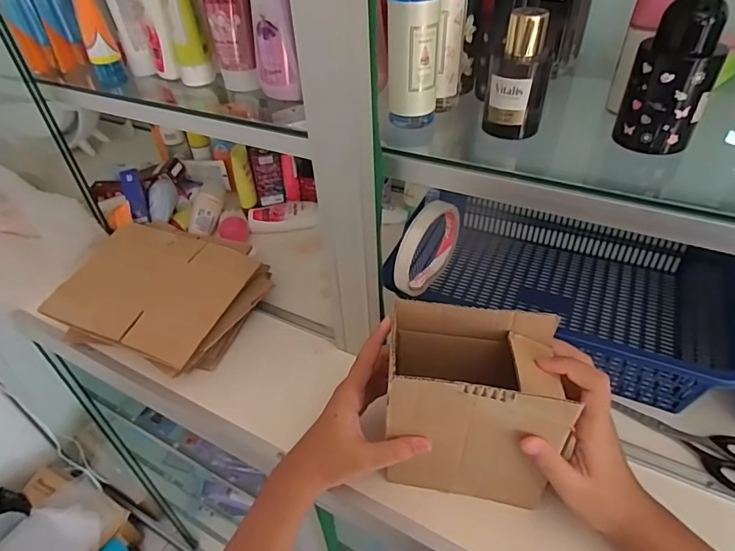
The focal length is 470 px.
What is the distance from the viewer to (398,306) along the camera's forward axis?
39.8 centimetres

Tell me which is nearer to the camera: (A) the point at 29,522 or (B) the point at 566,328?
(B) the point at 566,328

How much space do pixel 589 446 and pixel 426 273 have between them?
0.641 feet

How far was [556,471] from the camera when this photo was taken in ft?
1.140

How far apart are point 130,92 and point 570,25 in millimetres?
495

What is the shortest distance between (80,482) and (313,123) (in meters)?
1.349

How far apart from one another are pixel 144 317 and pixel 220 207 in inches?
10.89

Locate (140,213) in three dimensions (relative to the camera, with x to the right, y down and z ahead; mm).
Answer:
(-341, -93, 697)

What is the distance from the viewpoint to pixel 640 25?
374 mm

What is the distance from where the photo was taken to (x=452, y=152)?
491mm

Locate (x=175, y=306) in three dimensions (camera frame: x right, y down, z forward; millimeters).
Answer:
(-211, 34, 513)

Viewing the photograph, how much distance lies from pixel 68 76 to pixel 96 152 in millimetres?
464

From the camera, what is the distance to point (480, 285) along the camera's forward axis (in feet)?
2.053

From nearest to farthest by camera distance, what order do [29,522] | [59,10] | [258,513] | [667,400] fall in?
[258,513] < [667,400] < [59,10] < [29,522]

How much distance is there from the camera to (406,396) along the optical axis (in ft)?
1.129

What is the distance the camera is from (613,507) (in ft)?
1.180

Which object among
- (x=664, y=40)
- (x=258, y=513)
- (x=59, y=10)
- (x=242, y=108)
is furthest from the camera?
(x=242, y=108)

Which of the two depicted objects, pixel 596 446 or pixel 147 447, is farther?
pixel 147 447

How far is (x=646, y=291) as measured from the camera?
0.605 metres

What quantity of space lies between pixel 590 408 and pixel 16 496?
1.444 meters

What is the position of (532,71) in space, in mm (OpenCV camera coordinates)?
(125, -155, 364)

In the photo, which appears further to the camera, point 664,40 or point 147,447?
point 147,447

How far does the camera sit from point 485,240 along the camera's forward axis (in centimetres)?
69.8
